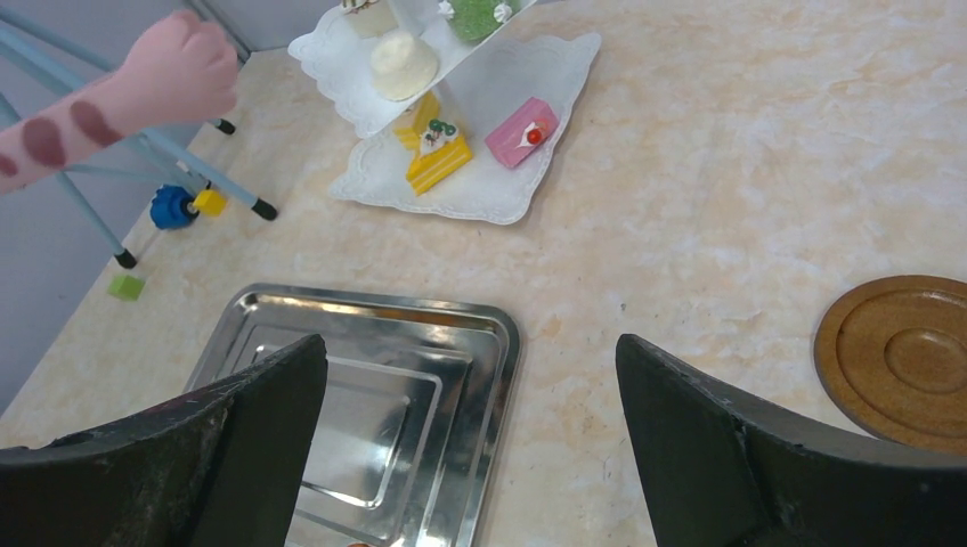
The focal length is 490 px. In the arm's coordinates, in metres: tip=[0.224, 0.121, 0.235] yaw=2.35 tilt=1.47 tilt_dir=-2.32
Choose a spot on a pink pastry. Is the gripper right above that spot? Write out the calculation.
Pink pastry: pixel (528, 128)
Spot straight below the gripper: (602, 485)
Offset right in the picture ≈ -0.020 m
Offset up in the picture ≈ 0.307 m
Picture right, in the arm's axes = (cos(yaw), sin(yaw)) = (cos(2.35), sin(2.35)) = (-0.703, 0.711)
Picture up, in the arm's axes = (-sin(yaw), cos(yaw)) = (-0.711, -0.703)
Move = offset right · picture right + offset up · picture up = -0.020 · (-0.703, 0.711) + 0.307 · (-0.711, -0.703) = (-0.204, -0.230) m
Goal = tip + move = (0.224, 0.121) + (-0.204, -0.230) = (0.020, -0.109) m
Length of the move = √((-0.204)² + (-0.230)²) = 0.307 m
Lined up (within 0.02 m)? 0.307 ≥ 0.02, so no
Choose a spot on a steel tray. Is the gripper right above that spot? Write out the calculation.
Steel tray: pixel (424, 353)
Spot straight below the gripper: (602, 485)
Offset right in the picture ≈ -0.136 m
Offset up in the picture ≈ 0.115 m
Picture right, in the arm's axes = (cos(yaw), sin(yaw)) = (cos(2.35), sin(2.35)) = (-0.703, 0.711)
Picture up, in the arm's axes = (-sin(yaw), cos(yaw)) = (-0.711, -0.703)
Move = offset right · picture right + offset up · picture up = -0.136 · (-0.703, 0.711) + 0.115 · (-0.711, -0.703) = (0.014, -0.178) m
Goal = tip + move = (0.224, 0.121) + (0.014, -0.178) = (0.238, -0.057) m
Length of the move = √(0.014² + (-0.178)²) = 0.179 m
Lined up (within 0.02 m)? 0.179 ≥ 0.02, so no
